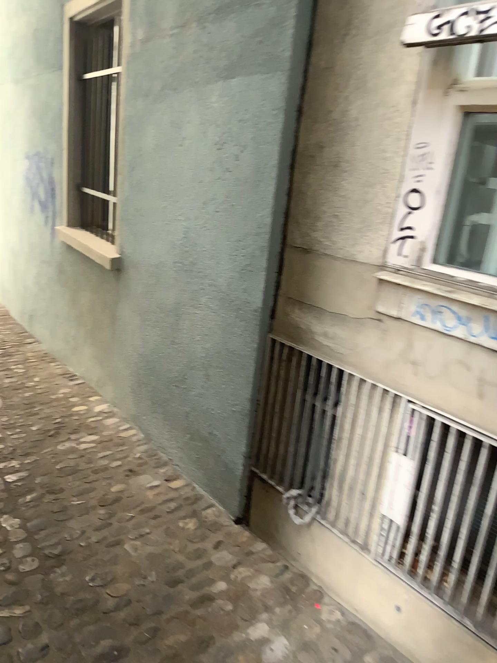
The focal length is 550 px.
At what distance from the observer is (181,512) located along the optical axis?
2.55 meters

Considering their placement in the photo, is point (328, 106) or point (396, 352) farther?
point (328, 106)

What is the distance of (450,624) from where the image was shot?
5.52 feet

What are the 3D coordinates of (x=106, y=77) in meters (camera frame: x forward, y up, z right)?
(4.16, 1.86, -1.07)

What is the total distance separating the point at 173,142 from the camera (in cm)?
280

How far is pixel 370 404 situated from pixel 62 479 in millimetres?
1730

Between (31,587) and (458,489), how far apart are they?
5.14 ft

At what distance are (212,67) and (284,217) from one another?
2.63 feet

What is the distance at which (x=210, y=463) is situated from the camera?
2.64m

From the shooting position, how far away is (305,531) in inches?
84.6

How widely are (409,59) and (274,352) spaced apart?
1.13 m

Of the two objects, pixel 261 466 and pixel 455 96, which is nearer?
pixel 455 96

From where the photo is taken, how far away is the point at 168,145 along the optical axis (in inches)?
113

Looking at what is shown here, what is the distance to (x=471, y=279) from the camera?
1.51 metres

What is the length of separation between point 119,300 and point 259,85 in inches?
72.6

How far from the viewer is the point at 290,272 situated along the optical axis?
6.98 ft

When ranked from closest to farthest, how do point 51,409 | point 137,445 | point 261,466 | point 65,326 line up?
point 261,466 < point 137,445 < point 51,409 < point 65,326

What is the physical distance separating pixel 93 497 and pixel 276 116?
6.27ft

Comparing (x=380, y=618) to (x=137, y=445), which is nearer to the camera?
(x=380, y=618)

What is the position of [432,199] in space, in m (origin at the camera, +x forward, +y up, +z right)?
(1.61, 0.36, 0.54)

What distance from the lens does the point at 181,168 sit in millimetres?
2734

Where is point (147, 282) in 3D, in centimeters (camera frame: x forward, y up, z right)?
(319, 24, -58)

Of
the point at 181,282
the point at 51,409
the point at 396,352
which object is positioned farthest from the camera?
the point at 51,409
